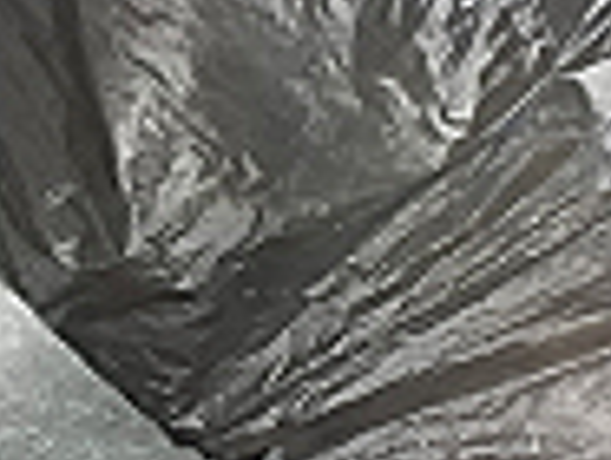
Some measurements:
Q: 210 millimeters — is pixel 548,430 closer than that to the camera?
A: Yes.
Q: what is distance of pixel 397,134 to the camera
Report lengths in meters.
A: Around 0.146 meters.
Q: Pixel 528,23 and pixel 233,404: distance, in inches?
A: Somewhere around 4.9 inches.
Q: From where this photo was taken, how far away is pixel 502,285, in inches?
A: Somewhere near 6.0 inches.
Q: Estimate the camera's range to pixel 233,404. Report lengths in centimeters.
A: 16.6 centimeters from the camera.
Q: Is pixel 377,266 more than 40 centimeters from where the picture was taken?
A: No.
